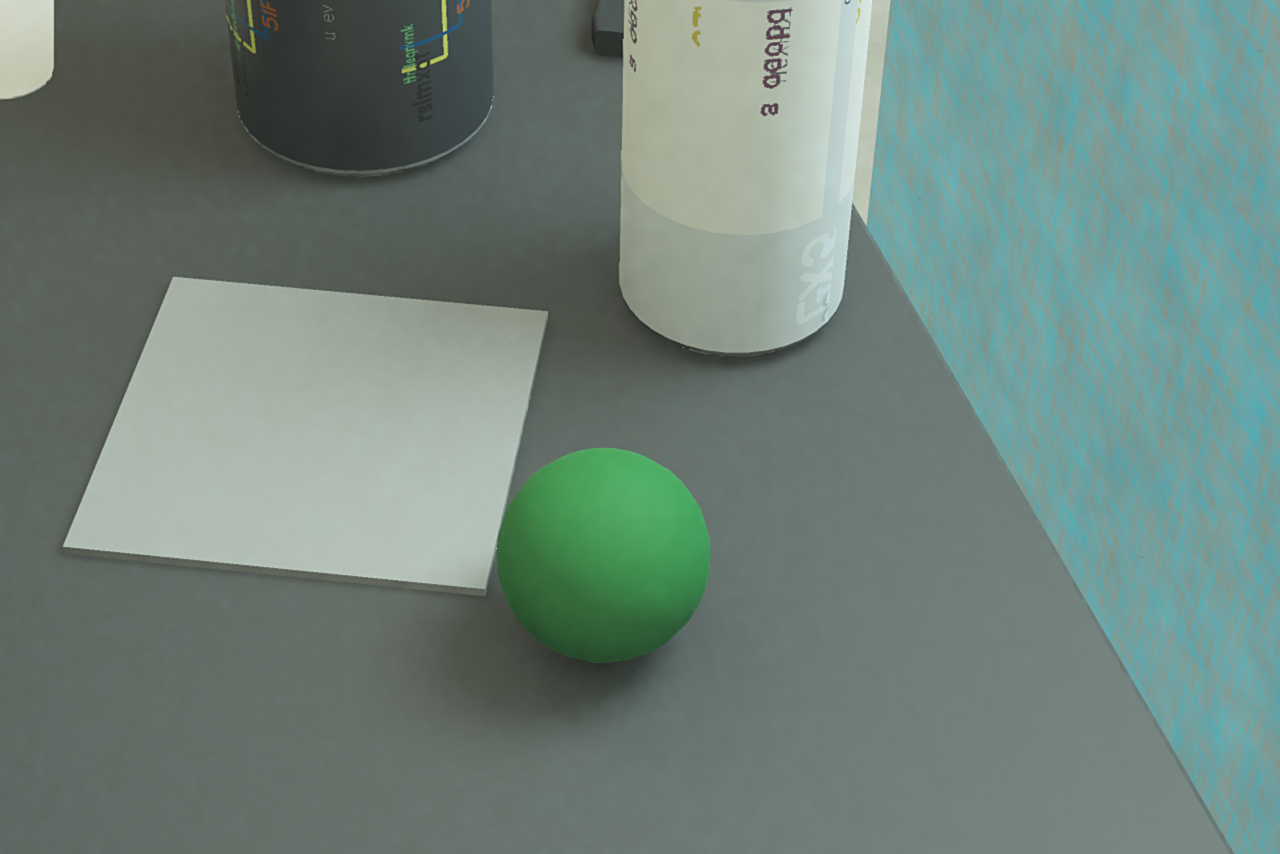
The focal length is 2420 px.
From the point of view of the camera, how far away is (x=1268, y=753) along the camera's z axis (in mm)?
1230

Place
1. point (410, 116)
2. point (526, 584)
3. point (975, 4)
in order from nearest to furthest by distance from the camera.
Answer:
point (526, 584) → point (410, 116) → point (975, 4)

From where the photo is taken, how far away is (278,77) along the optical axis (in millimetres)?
588

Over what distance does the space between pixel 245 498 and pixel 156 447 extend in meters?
0.03

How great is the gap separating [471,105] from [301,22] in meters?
0.05

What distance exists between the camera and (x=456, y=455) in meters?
0.53

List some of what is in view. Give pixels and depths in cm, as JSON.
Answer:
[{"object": "ball", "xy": [603, 555], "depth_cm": 46.2}]

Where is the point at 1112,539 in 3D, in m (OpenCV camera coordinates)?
(0.268, 0.064, 1.370)

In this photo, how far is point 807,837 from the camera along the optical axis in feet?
1.51

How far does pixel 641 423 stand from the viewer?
544mm

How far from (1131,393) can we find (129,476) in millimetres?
871

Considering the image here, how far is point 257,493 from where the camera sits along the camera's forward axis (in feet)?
1.71

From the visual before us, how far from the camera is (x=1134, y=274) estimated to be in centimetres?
127.8

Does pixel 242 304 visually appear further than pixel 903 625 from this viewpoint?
Yes

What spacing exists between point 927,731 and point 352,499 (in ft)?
0.44

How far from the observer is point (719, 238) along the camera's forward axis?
53.2cm

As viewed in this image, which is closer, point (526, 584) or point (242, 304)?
point (526, 584)

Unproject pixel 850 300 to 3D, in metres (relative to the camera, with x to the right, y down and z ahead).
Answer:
(0.050, -0.030, 0.576)
